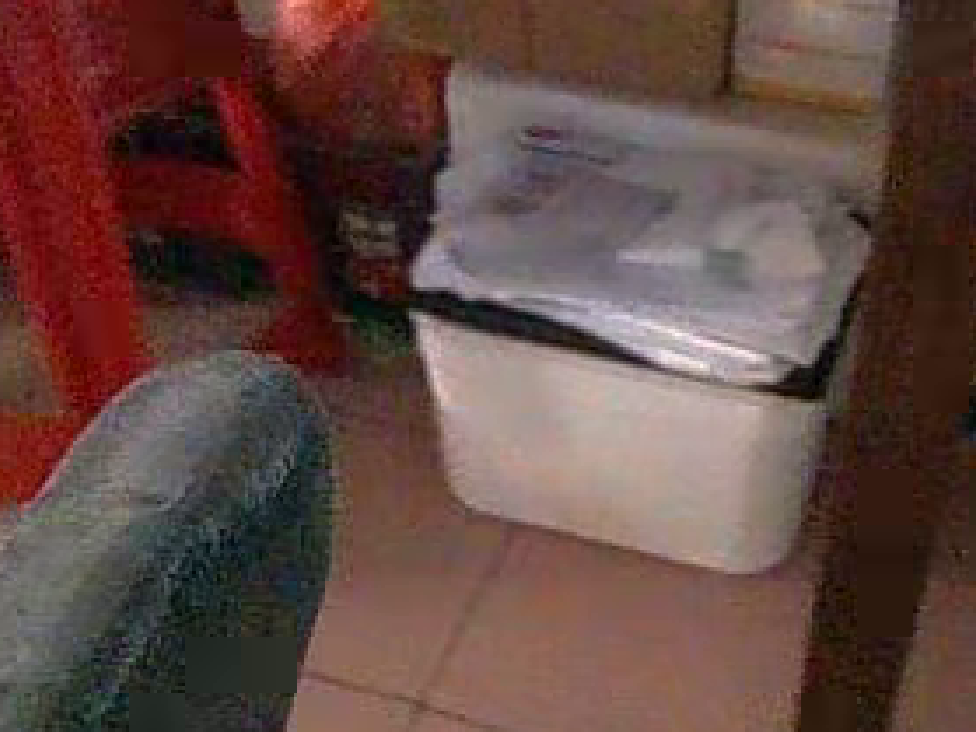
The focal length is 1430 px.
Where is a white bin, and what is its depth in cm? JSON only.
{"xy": [613, 453], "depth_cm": 110.4}
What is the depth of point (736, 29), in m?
1.175
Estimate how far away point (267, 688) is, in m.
0.086
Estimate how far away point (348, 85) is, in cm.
128.5
